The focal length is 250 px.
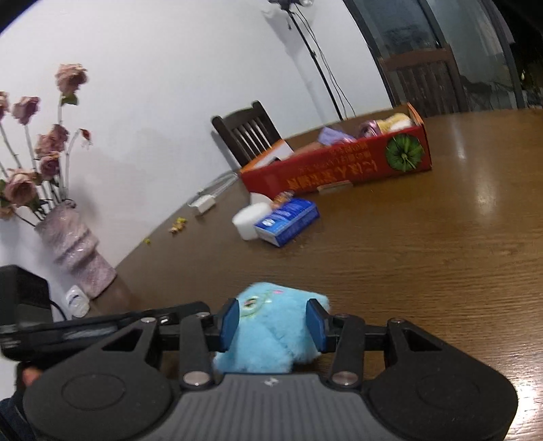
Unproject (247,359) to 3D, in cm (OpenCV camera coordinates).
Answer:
(-1.2, 5.6, 11.5)

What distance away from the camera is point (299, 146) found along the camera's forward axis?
59.4cm

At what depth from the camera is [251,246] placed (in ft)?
1.162

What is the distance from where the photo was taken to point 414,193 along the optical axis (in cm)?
27.7

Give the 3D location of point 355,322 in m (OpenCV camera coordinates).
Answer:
(0.033, 0.030, 0.092)

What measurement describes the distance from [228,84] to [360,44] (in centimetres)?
115.0

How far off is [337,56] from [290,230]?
1877 millimetres

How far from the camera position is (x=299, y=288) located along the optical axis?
0.784ft

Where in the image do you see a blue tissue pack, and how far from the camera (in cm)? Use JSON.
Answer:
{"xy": [287, 221], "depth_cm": 31.2}

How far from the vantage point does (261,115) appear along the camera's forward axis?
1.182 meters

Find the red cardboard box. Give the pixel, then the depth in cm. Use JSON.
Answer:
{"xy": [339, 166], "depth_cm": 36.2}

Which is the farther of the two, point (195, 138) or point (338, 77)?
point (338, 77)

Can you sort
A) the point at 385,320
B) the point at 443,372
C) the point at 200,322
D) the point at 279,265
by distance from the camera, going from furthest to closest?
the point at 279,265 > the point at 385,320 > the point at 200,322 > the point at 443,372

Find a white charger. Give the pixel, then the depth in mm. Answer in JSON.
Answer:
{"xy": [203, 204], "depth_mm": 613}

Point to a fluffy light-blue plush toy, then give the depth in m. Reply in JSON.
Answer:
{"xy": [271, 326], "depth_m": 0.132}

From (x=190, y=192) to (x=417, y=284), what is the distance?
2.826ft

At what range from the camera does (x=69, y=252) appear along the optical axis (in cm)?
44.5

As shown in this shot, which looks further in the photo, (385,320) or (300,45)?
(300,45)

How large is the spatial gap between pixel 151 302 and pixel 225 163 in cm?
81.7

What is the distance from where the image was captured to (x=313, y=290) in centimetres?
22.7

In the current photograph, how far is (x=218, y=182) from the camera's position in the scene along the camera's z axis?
0.888 m

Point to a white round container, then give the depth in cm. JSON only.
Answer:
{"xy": [248, 221], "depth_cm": 35.6}
